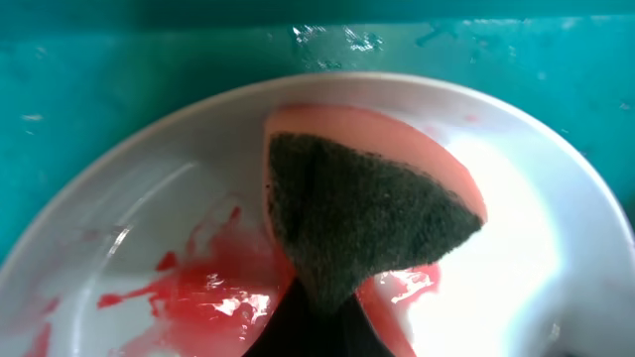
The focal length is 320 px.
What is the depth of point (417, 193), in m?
0.078
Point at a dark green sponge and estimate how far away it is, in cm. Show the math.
Position in the image: (369, 219)
Edges: (275, 237), (413, 168)
Size in pixels = √((413 − 275)² + (237 − 168)²) = 154 px
Physical size ≈ 3.7 cm
Distance from the camera = focal length × physical size ÷ size in pixels = 320 × 3.7 ÷ 154 = 7.7 cm
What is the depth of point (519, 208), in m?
0.103
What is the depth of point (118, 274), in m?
0.096
